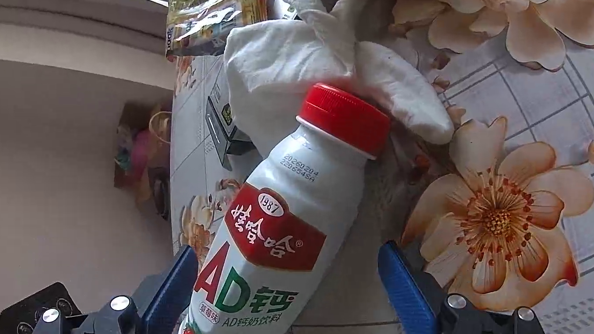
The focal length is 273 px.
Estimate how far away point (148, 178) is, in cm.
116.7
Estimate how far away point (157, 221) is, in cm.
146.0
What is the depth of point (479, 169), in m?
0.085
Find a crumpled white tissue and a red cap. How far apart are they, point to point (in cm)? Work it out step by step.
Crumpled white tissue: at (288, 59), depth ~ 12.9 cm
Red cap: at (346, 116), depth ~ 10.0 cm
Gap in the image plane ~ 4.3 cm
Depth gap = 12.9 - 10.0 = 2.9 cm
Straight-line distance = sqrt(gap in the image plane**2 + depth gap**2) = sqrt(4.3**2 + 2.9**2) = 5.2 cm
